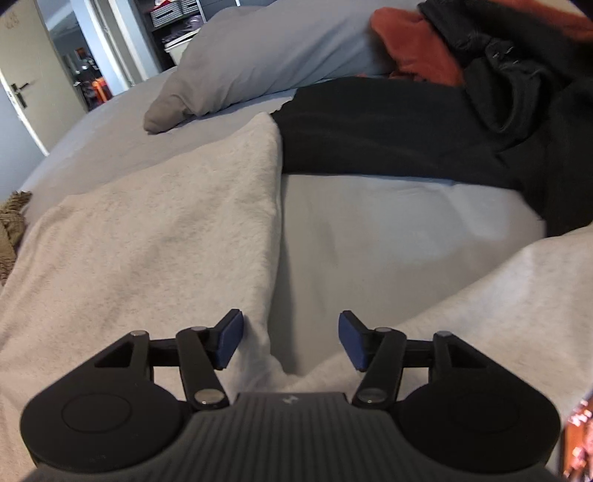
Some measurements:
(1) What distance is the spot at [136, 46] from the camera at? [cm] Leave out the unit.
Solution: 163.2
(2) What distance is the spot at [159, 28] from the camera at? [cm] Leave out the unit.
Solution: 168.3
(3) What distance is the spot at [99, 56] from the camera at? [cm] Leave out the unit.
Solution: 227.7
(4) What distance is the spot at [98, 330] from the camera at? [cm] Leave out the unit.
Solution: 23.0
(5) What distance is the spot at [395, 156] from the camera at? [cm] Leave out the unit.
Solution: 28.9
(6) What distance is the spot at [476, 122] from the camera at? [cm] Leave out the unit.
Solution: 28.0
